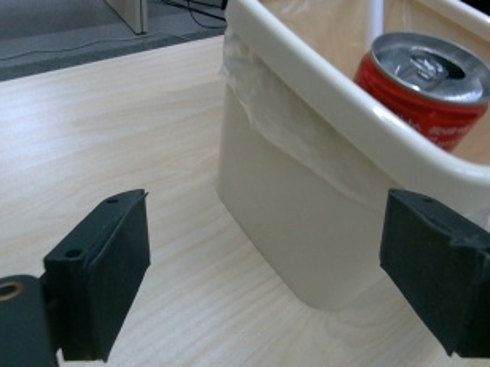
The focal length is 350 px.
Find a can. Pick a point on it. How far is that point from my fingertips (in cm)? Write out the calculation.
Where the fingertips would meet: pixel (269, 210), depth ≈ 11.4 cm
Can: pixel (427, 78), depth ≈ 14.3 cm
Forward = object depth − fingertip depth = 14.3 − 11.4 = 2.9 cm
Right of the fingertips ≈ 6.8 cm
Down from the fingertips ≈ -5.3 cm
Distance = √(forward² + right² + down²) = √(2.9² + 6.8² + (-5.3)²) = 9.1 cm
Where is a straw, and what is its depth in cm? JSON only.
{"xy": [373, 13], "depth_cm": 22.4}
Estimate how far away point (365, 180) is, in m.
0.141
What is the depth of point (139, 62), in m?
0.376
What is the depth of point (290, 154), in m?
0.167
